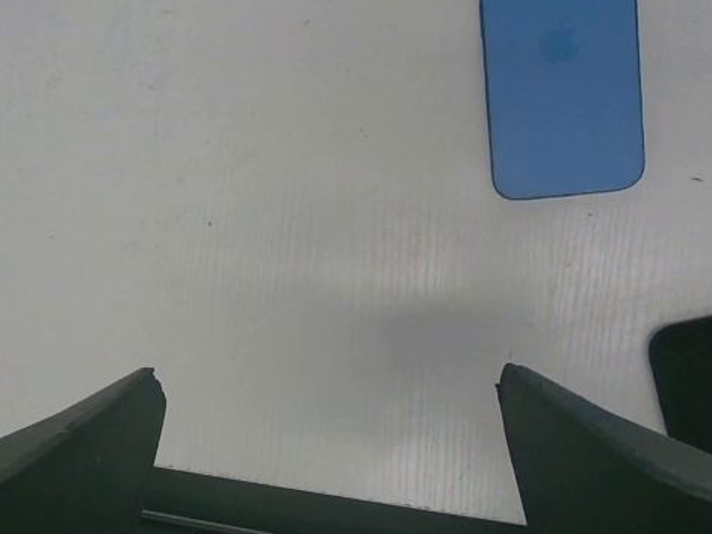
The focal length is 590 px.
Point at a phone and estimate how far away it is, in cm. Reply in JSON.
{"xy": [561, 43], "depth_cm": 28.2}
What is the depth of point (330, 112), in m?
0.317
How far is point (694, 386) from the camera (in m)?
0.276
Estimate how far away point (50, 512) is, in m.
0.092
